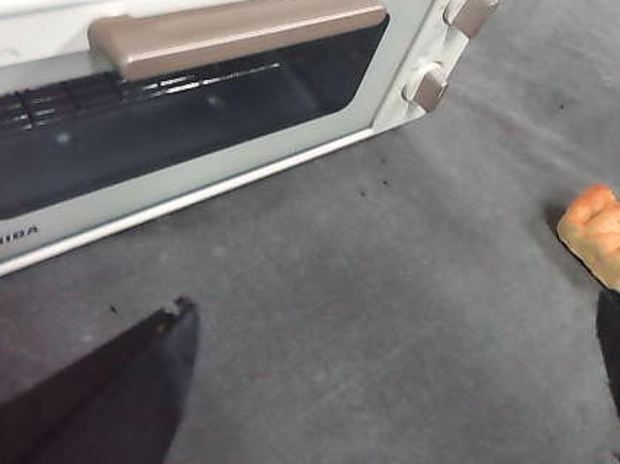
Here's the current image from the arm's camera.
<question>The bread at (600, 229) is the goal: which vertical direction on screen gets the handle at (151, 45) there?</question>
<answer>down</answer>
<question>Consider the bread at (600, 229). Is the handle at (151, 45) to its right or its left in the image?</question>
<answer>left</answer>
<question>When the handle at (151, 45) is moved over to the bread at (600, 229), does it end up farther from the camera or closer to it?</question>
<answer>farther</answer>
